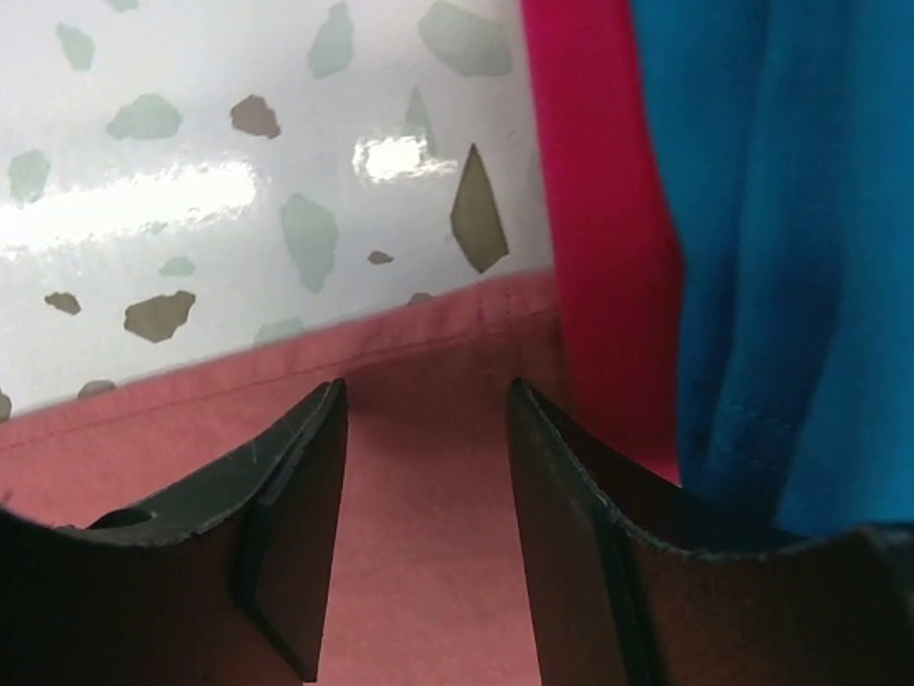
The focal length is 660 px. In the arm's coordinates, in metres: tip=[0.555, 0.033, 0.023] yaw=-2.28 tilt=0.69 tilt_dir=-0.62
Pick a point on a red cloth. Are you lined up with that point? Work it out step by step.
Red cloth: pixel (620, 268)
Where the gripper would land if lowered straight down: (426, 392)
Gap right in the picture ≈ 0.041 m
Gap up in the picture ≈ 0.030 m
Picture right, in the arm's axes = (cos(yaw), sin(yaw)) = (cos(-2.28), sin(-2.28)) = (-0.651, -0.759)
Picture up, in the arm's axes = (-sin(yaw), cos(yaw)) = (0.759, -0.651)
Move = gap right × picture right + gap up × picture up = 0.041 × (-0.651, -0.759) + 0.030 × (0.759, -0.651) = (-0.004, -0.051) m
Target = tip + move = (0.555, 0.033) + (-0.004, -0.051) = (0.551, -0.018) m
Length of the move = √((-0.004)² + (-0.051)²) = 0.051 m
Lined up (within 0.02 m)? 0.051 ≥ 0.02, so no
